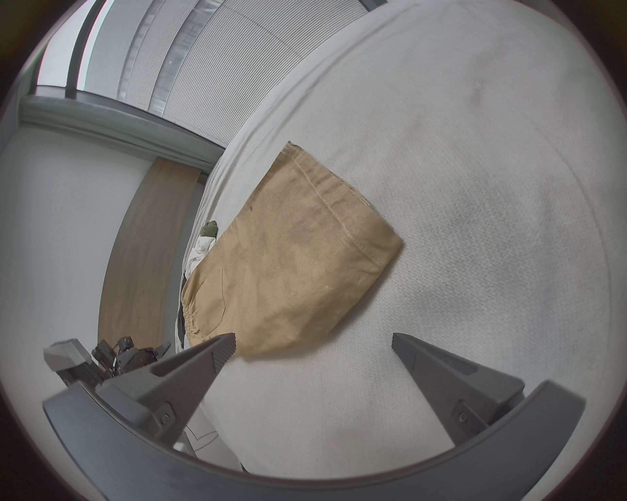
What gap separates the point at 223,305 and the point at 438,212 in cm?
32.3

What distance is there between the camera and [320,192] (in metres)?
0.156

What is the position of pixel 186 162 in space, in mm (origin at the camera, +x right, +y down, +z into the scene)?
(-972, -684, 1028)

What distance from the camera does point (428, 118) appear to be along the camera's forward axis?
102 millimetres

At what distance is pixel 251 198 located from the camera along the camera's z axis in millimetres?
296

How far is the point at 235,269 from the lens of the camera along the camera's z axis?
282mm

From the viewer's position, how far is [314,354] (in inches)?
5.27

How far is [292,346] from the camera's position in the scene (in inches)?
5.29

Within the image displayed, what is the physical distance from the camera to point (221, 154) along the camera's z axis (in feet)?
3.550

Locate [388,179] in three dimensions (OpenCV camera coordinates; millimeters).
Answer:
(59, -57, 120)

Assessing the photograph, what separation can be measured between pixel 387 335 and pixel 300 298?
69 mm

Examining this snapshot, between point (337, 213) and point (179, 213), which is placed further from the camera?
point (179, 213)

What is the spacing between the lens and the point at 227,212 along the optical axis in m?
0.435

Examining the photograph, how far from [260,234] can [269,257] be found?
5.8cm

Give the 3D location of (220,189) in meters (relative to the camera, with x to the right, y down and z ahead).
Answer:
(-0.348, -0.233, 0.570)

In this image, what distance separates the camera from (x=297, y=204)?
0.598 ft

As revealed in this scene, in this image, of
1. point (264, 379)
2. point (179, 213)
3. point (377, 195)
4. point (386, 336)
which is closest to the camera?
point (386, 336)

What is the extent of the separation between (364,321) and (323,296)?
0.112ft

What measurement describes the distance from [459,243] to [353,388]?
0.120 metres

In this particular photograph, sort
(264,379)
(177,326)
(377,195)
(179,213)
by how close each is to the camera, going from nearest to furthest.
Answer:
(377,195)
(264,379)
(177,326)
(179,213)

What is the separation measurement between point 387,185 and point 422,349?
0.112 metres

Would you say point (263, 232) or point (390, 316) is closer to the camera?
point (390, 316)
